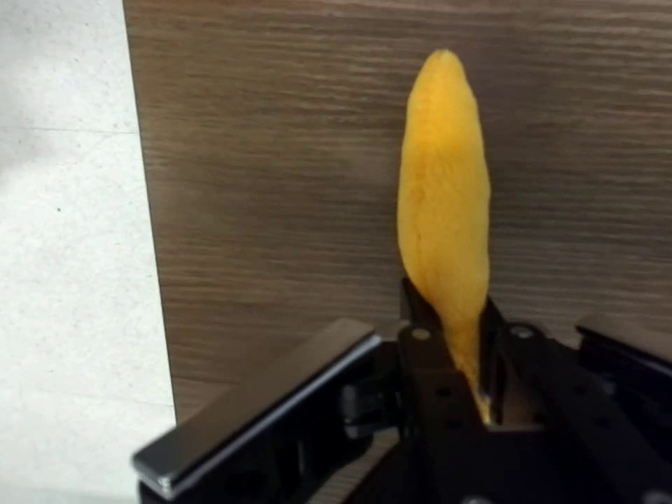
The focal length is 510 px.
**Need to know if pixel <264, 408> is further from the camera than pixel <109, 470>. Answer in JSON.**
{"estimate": false}

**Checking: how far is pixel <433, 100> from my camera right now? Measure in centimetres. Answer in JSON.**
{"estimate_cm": 14.6}

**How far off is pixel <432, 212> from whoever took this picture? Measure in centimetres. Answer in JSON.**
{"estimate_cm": 14.5}

